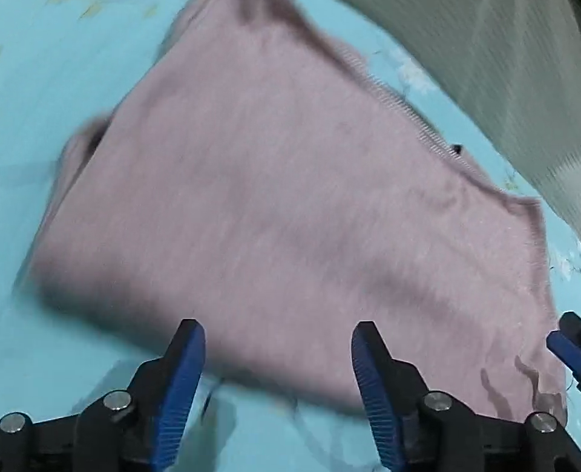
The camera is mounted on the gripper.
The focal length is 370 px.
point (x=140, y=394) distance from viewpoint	8 centimeters.
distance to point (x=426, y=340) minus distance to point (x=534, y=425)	17 centimeters.
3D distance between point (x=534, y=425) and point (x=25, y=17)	32 centimeters.
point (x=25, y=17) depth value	17 centimeters.
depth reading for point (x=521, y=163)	59 centimeters.
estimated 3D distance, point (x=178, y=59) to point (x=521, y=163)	63 centimeters.
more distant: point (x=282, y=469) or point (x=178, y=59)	Point (x=178, y=59).
